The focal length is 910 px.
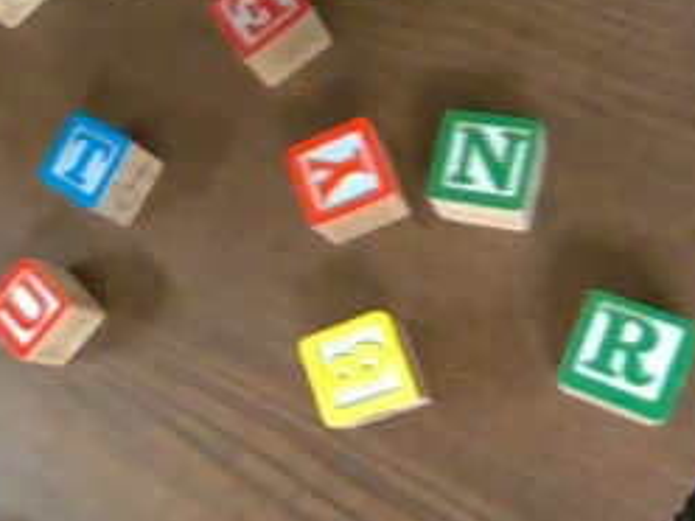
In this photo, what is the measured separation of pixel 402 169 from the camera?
0.34m

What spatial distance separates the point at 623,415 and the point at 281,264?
0.405ft

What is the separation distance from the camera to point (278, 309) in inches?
13.47

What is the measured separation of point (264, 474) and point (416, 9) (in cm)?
18.1

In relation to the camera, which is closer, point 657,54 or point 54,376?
point 657,54

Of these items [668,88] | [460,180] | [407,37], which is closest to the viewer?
[460,180]

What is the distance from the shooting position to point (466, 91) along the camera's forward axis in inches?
13.41

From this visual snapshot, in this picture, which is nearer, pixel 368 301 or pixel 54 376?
pixel 368 301

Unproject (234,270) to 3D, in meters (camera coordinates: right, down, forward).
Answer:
(-0.044, 0.004, 0.349)

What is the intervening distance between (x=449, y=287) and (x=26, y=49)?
0.21 meters

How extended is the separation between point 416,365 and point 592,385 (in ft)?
0.18

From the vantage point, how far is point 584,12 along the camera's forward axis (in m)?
0.34

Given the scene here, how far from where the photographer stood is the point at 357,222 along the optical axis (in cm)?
32.4

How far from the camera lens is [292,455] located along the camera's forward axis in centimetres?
33.1

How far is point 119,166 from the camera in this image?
1.096ft

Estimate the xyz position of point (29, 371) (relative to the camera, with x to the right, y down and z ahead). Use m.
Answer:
(-0.131, 0.046, 0.361)

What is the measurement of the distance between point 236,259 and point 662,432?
15.3 centimetres

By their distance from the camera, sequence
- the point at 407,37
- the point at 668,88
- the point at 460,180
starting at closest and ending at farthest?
the point at 460,180, the point at 668,88, the point at 407,37

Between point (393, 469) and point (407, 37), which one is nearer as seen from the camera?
point (393, 469)

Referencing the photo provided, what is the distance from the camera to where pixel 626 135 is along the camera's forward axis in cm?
32.6

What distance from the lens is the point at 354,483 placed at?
0.32 m

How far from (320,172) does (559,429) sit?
11.3cm

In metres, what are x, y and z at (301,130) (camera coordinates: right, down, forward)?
(-0.019, -0.050, 0.353)
